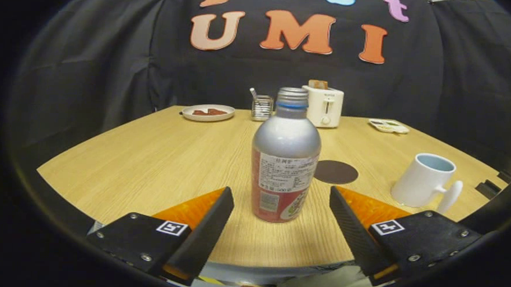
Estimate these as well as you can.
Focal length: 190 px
measured distance the dark round coaster at x=335, y=171 to the bottle at x=285, y=158	8.1 in
the bottle grip opening	2.3 in
real distance the white cup at x=424, y=180 to the white toaster at x=323, y=105	16.5 in
deeper object, the white cup vs the small tray	The small tray
